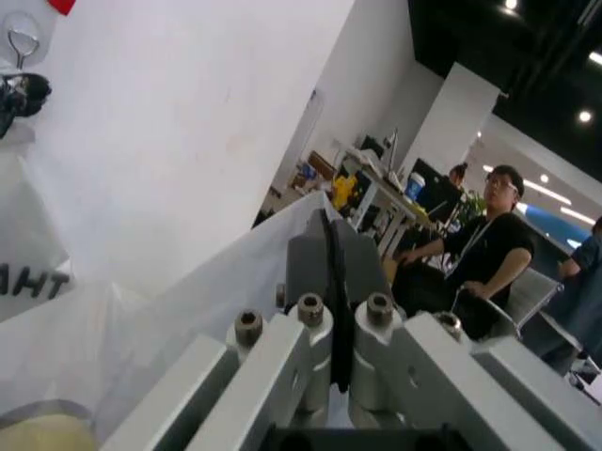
camera-to-pixel (467,77) minus camera-to-pixel (407,401)?
4.914 m

Quick one: depth of pixel (253,53)?
0.499 m

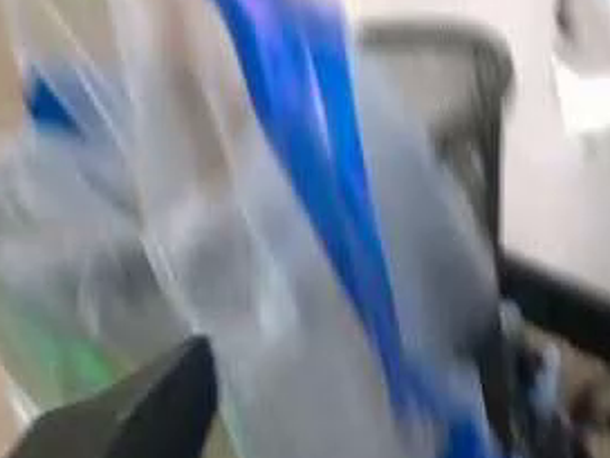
camera-to-pixel (528,30) minus camera-to-bin seen at (440,77)?
0.220 m

Quick one: depth of pixel (550,416)?
0.552 m

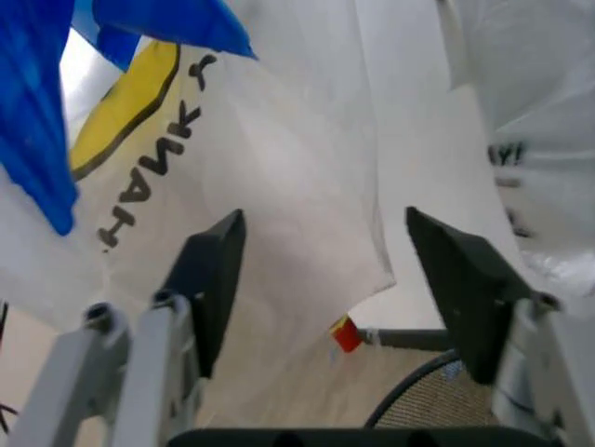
camera-to-pixel (266,410) minus camera-to-pixel (568,275)?
1.067 m

Quick one: depth of pixel (505,45)?
0.265 m

